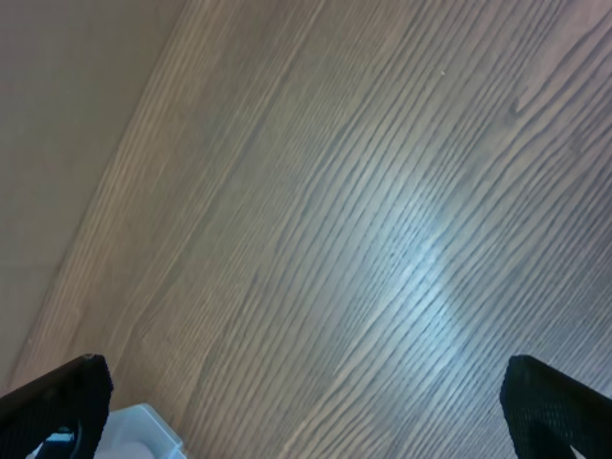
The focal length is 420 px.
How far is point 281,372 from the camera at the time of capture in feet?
1.31

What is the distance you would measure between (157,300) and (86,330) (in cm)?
12.8

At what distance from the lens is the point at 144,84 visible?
0.48 metres

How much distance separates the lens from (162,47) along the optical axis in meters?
0.48

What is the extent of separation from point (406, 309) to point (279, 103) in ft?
0.75

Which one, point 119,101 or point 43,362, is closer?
point 119,101

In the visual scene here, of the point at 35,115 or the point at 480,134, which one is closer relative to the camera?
the point at 480,134

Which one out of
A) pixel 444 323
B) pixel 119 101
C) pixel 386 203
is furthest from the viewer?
pixel 119 101

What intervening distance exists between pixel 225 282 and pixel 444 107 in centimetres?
26.7

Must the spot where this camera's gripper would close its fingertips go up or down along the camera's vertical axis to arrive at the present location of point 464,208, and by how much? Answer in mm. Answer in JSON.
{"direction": "up", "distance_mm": 51}

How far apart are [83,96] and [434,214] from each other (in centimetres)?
38.4

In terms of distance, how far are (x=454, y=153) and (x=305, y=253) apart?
15.8 cm

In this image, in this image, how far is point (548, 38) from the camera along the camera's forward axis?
12.40 inches

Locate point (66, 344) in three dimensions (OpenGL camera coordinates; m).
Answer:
(-0.310, -0.150, -0.529)

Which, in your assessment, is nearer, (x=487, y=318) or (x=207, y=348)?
(x=487, y=318)

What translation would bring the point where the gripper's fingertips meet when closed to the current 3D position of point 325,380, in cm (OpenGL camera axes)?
(2.0, -10.4, -28.4)

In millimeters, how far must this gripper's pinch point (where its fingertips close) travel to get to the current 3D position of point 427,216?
276

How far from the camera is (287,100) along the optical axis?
1.333 ft

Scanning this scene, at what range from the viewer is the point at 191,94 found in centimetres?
45.7

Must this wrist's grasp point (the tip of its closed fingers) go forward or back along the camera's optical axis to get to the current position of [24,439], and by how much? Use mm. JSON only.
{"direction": "back", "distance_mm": 24}

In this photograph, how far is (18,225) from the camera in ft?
1.54

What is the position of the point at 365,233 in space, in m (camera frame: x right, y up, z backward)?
(0.053, -0.004, -0.369)

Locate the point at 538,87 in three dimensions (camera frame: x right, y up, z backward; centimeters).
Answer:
(17.8, 10.9, -31.7)

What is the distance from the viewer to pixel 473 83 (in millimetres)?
336

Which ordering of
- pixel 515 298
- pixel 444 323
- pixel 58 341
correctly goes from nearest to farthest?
pixel 515 298
pixel 444 323
pixel 58 341

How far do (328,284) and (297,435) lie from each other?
146 millimetres

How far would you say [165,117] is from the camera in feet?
1.55
